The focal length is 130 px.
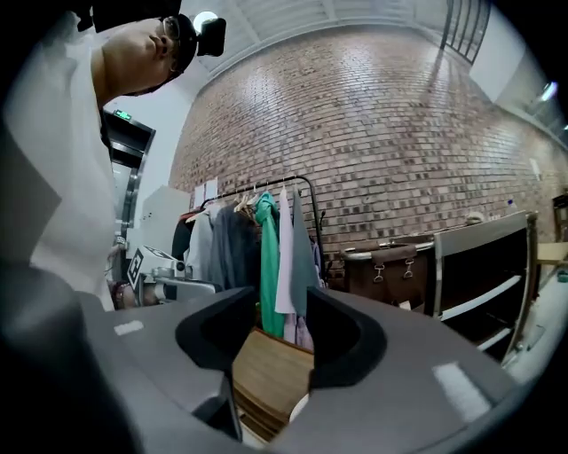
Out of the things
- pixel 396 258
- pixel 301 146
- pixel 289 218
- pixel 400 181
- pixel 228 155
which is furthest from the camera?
pixel 228 155

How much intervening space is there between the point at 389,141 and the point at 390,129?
0.155 metres

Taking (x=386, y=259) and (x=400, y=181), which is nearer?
(x=386, y=259)

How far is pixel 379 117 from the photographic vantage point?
2.921 feet

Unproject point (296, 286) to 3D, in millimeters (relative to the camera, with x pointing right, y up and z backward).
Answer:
(50, -253, -492)

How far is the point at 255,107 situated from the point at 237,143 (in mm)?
619

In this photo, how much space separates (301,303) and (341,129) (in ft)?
4.417

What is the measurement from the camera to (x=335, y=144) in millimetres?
1020

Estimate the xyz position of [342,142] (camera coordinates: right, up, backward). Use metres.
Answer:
(0.497, 0.684, -0.999)

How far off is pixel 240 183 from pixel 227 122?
1.252 m

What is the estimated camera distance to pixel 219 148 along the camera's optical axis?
1646 millimetres

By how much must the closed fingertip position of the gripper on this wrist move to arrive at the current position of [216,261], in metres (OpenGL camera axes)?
(-0.358, -0.160, -0.565)

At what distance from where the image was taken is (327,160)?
102.4cm

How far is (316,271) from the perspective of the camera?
0.486 meters

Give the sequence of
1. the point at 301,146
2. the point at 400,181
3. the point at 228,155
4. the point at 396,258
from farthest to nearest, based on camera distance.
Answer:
the point at 228,155
the point at 301,146
the point at 400,181
the point at 396,258

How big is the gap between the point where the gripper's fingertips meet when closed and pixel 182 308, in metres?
0.072

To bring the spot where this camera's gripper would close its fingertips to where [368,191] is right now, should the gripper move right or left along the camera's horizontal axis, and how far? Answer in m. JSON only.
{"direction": "right", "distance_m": 0.624}

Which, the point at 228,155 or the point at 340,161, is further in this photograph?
the point at 228,155

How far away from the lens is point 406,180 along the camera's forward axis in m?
0.764

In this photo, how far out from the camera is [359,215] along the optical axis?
2.878 ft

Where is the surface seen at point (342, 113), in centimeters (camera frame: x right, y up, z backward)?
(56.3, 106.1, -103.2)

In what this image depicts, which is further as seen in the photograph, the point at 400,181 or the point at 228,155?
the point at 228,155

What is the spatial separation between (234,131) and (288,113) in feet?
2.611

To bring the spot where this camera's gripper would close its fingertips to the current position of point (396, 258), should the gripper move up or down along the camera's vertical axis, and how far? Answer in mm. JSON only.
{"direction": "down", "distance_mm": 66}

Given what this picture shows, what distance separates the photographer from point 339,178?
0.970m

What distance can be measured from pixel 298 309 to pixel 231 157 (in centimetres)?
169.0

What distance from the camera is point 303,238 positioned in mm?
528
